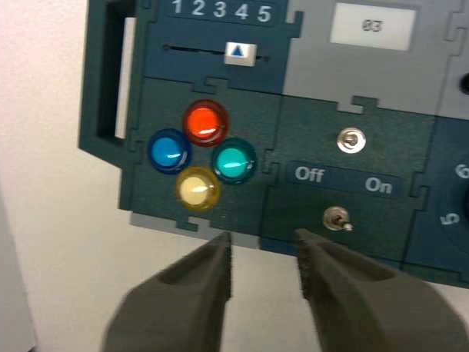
**How wide is the bottom switch, so I know how far to open the claw? Measure in cm. Write numbers in words.**
two centimetres

**Range to the bottom switch? Measure in cm. Write numbers in words.**
twenty-three centimetres

